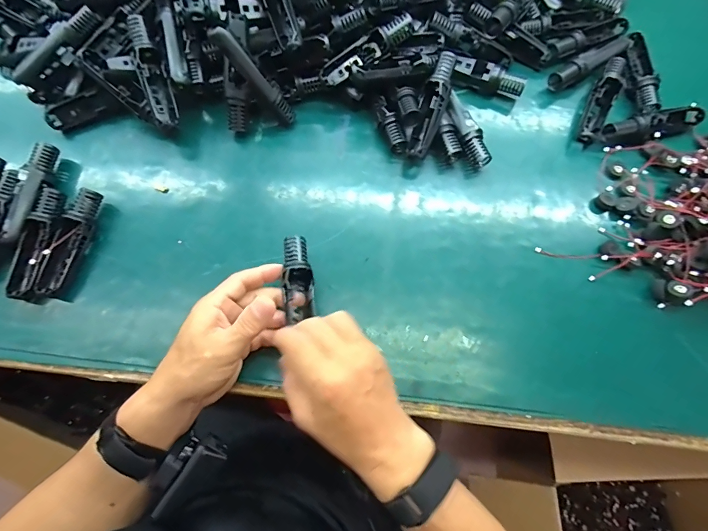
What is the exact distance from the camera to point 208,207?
0.428 metres

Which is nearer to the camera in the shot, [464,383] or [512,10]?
[464,383]

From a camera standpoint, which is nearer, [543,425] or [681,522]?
[543,425]

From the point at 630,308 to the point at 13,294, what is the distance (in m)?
0.658

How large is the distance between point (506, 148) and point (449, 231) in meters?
0.136

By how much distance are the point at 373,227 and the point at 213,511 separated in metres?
0.324

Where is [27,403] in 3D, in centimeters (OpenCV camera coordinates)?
(-77.9, 32.9, 86.9)

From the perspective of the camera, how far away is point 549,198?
1.452 ft

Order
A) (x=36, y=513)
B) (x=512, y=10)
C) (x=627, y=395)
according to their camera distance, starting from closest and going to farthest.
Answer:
(x=36, y=513), (x=627, y=395), (x=512, y=10)

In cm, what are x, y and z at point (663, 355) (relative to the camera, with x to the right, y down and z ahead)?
(32.7, 9.5, 38.5)

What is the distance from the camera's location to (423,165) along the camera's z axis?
0.461m

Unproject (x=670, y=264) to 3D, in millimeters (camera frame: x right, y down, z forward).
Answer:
(341, -1, 393)

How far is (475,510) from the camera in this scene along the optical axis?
28.6 cm

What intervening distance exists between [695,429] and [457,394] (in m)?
0.237

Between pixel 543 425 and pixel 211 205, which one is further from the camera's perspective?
pixel 211 205

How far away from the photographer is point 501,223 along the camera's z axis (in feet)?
1.404

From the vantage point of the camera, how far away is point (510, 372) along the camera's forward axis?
1.237 feet

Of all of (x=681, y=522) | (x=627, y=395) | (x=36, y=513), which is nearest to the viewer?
(x=36, y=513)

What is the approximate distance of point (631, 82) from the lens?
1.527ft

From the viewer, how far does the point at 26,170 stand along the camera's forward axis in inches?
16.09

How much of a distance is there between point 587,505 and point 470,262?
0.864m

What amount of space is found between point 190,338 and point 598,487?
107.7cm

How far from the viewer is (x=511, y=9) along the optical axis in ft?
1.401
